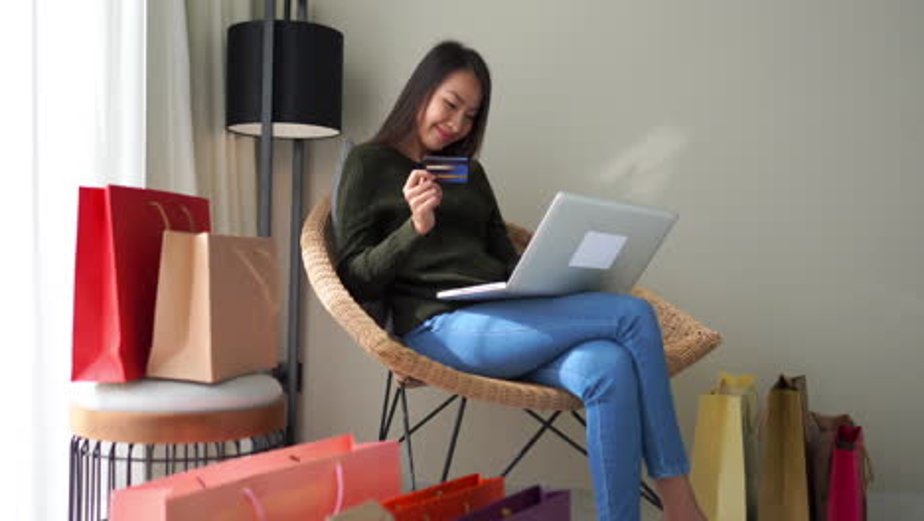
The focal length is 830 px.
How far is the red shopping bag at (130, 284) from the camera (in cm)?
139.1
